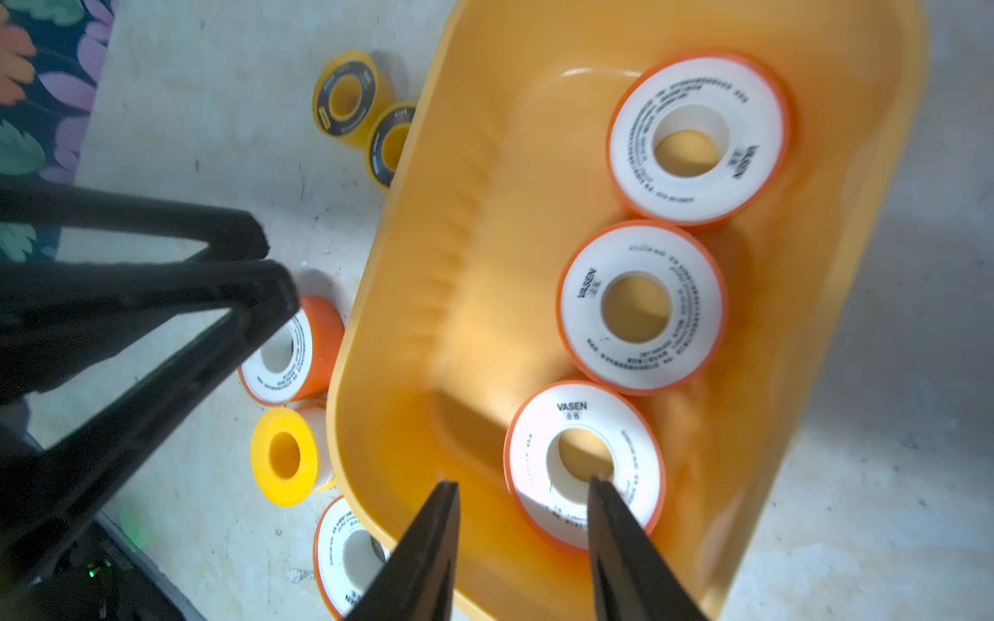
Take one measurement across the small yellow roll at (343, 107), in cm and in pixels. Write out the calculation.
Real size ≈ 5.3 cm
Edge pixels: (327, 134), (373, 62)
Size in pixels = √((373 - 327)² + (134 - 62)²) = 85 px
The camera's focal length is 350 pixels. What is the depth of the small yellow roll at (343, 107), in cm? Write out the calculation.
Depth = focal length · real size / size in pixels = 350 · 5.3 / 85 = 21.8 cm
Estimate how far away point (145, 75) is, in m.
0.347
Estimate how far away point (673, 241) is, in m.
0.146
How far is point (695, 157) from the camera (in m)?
0.163
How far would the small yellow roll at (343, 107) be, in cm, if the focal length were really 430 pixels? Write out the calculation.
Depth = focal length · real size / size in pixels = 430 · 5.3 / 85 = 26.8 cm
